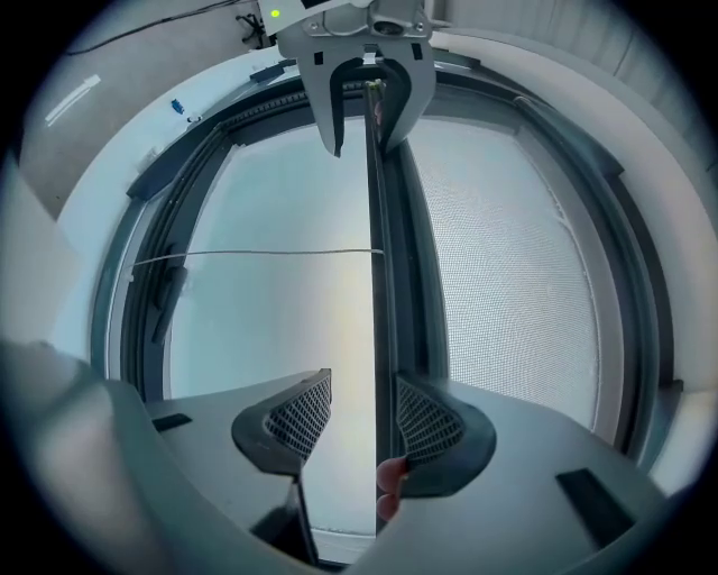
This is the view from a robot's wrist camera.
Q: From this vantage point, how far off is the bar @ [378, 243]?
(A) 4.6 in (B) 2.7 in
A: A
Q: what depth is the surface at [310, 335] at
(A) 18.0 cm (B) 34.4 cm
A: A
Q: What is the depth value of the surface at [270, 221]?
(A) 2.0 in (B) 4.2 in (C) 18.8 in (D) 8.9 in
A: D
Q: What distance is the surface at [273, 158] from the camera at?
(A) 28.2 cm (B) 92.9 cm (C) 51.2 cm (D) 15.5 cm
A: A
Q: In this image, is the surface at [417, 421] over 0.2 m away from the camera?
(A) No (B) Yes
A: A
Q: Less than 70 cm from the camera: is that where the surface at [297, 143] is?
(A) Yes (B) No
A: A
